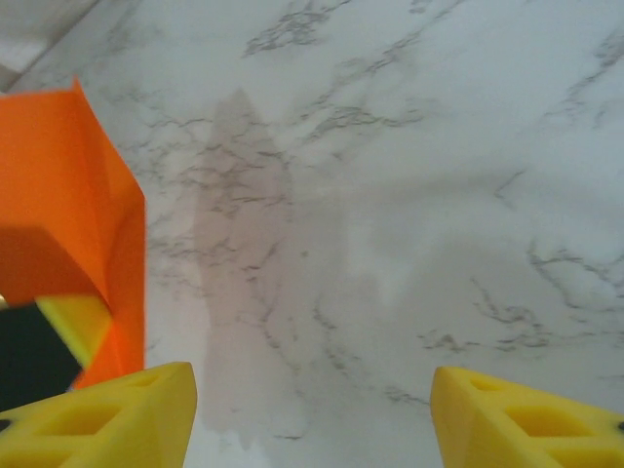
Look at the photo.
<question>Find the depth of the point at 443,188. A rough figure will do. Spell it out.</question>
<answer>One hundred seventy millimetres.</answer>
<question>Find the depth of the point at 387,119. A rough figure will do. Spell it out.</question>
<answer>One hundred ninety-one millimetres.</answer>
<question>Find the depth of the point at 153,388. A rough figure will do. Spell it out.</question>
<answer>Seventy-six millimetres.</answer>
<question>Find the depth of the point at 43,233. A rough figure will do. Spell it out.</question>
<answer>One hundred eighty-two millimetres.</answer>
<question>Find the depth of the point at 584,409. A rough figure will do. Spell it out.</question>
<answer>Sixty-eight millimetres.</answer>
<question>Find the depth of the point at 526,111. A rough figure will do. Spell it out.</question>
<answer>One hundred fifty-six millimetres.</answer>
